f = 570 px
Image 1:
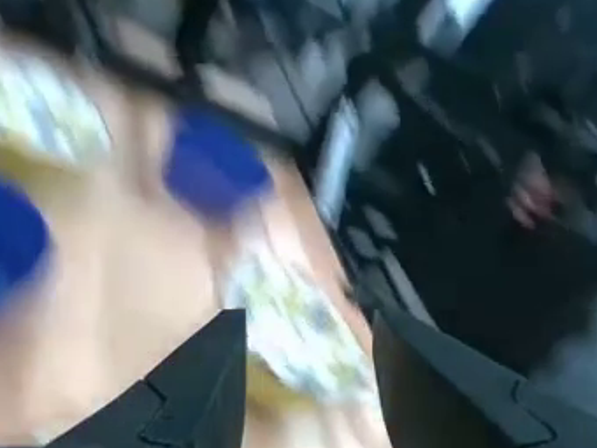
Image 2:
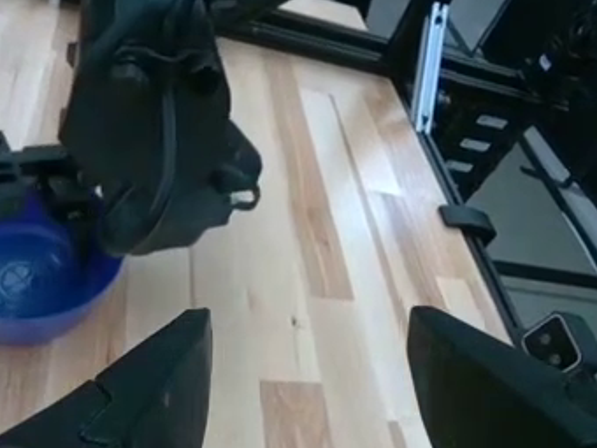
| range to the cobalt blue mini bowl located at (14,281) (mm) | 362 |
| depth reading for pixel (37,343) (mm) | 334 |
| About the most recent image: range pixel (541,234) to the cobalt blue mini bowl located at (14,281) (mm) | 2443 |
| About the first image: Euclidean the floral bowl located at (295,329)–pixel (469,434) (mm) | 378 |
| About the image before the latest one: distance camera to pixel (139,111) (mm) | 647 |
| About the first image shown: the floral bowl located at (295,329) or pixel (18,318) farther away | floral bowl located at (295,329) |
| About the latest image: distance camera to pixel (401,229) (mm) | 557 |
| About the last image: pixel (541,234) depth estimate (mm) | 2480 |
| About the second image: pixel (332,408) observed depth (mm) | 387 |
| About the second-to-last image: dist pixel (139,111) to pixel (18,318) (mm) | 368 |
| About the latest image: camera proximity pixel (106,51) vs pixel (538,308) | pixel (106,51) |
